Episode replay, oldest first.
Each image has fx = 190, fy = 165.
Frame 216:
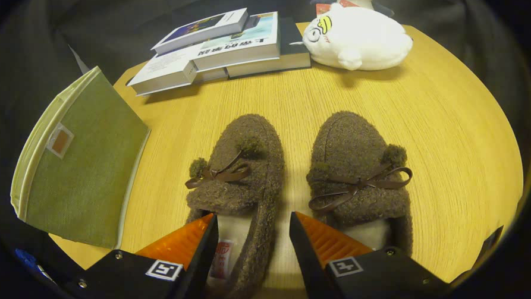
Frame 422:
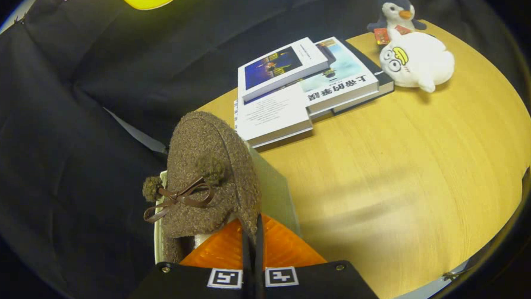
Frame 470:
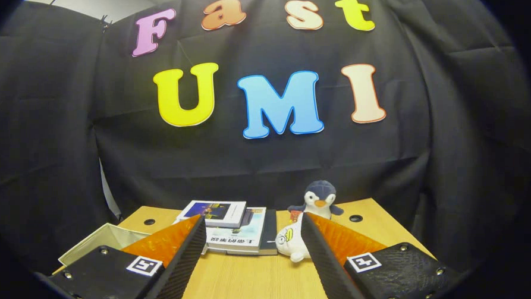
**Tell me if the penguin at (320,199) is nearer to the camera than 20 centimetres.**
No

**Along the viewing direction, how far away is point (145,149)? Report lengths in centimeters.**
85.4 centimetres

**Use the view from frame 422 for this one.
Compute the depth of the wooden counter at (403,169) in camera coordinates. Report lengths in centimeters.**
28.6 centimetres

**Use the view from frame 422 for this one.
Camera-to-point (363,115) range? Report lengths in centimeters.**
37.3 centimetres

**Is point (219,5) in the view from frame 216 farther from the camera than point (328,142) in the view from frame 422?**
Yes

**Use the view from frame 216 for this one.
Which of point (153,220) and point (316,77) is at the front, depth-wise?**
Point (153,220)

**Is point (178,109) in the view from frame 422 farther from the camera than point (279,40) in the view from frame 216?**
Yes

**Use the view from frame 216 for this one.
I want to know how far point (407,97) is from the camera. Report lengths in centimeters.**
23.2 centimetres

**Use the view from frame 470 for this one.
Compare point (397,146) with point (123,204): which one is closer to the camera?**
Point (397,146)

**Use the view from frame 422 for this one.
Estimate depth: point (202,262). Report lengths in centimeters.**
8.2 centimetres

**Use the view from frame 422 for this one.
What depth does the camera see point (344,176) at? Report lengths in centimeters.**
33.9 centimetres

